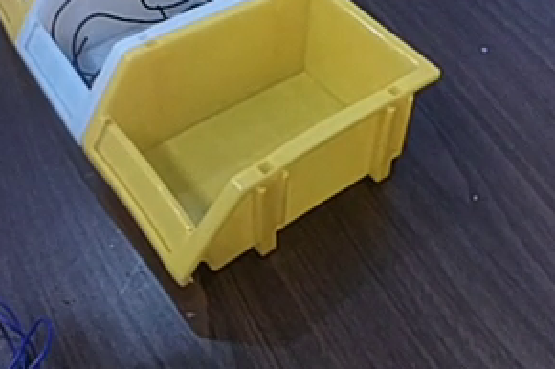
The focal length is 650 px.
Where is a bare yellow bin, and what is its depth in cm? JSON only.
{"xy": [232, 123], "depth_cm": 42.5}
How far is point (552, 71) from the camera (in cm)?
51.0
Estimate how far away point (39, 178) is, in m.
0.378
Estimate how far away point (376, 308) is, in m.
0.355
